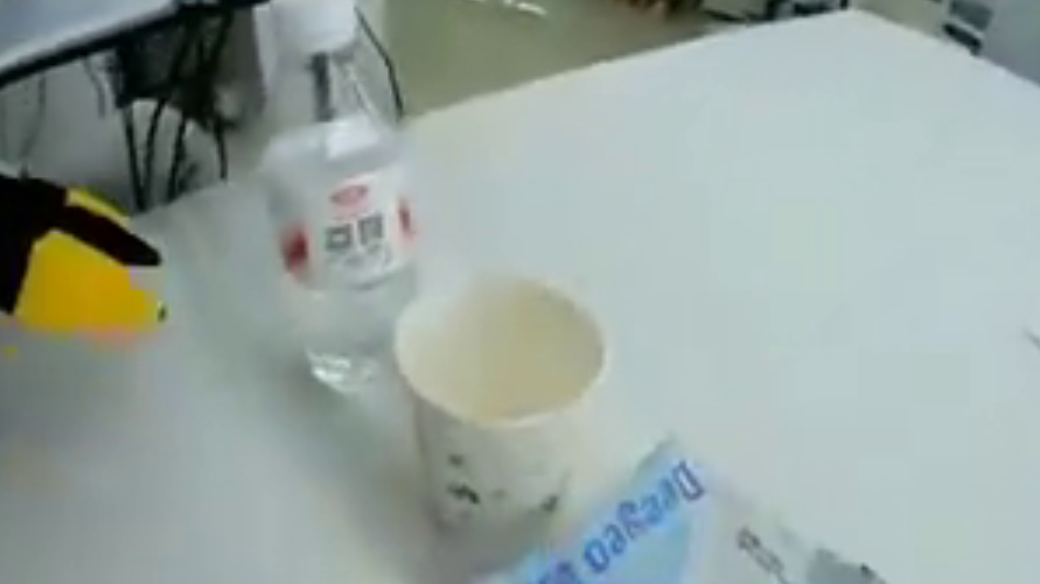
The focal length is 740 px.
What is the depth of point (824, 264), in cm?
39.6
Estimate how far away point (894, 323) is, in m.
0.351
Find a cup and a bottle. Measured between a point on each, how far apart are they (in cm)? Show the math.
Cup: pixel (498, 354), depth ≈ 25.5 cm
Bottle: pixel (334, 180), depth ≈ 26.4 cm
Offset across the image ≈ 8.6 cm
Depth offset = 26.4 − 25.5 = 0.9 cm
Straight-line distance = √(offset across the image² + depth offset²) = √(8.6² + 0.9²) = 8.6 cm
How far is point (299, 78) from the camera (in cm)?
25.2
